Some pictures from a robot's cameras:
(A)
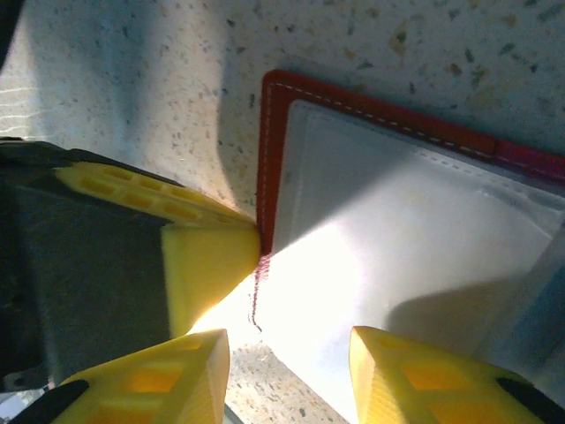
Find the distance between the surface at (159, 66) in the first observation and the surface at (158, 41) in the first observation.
approx. 0.9 cm

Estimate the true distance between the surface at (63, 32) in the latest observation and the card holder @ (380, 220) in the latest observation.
approx. 18.7 cm

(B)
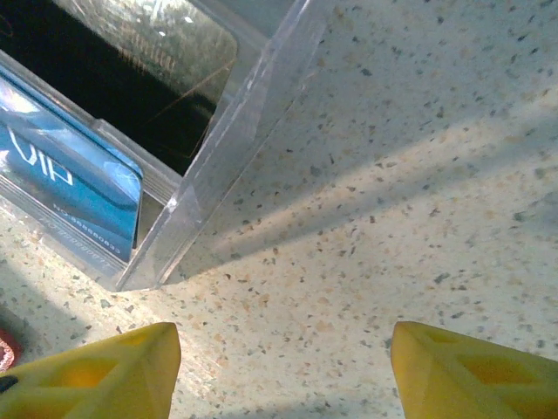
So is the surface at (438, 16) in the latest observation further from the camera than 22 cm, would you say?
no

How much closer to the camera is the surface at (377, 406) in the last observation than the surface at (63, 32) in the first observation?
3.9 cm

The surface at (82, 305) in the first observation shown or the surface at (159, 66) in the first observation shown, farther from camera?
the surface at (159, 66) in the first observation shown

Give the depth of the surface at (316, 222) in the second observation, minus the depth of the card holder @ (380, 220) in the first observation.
4.4 cm

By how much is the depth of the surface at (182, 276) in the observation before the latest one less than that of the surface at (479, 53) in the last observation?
2.8 cm

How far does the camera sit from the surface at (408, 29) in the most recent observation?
approx. 11.9 cm

